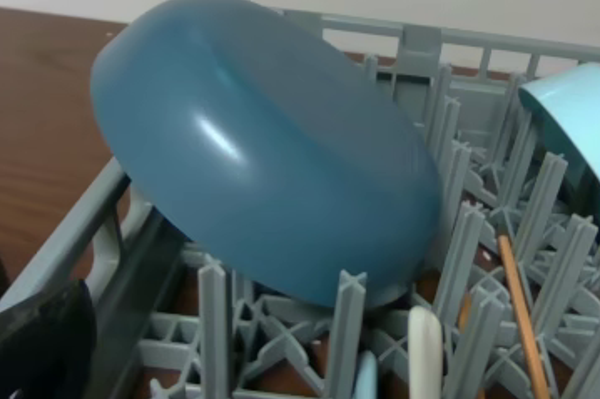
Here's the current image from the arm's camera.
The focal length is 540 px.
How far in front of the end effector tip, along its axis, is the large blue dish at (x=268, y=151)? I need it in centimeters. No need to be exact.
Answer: 12
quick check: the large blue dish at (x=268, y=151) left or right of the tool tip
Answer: left
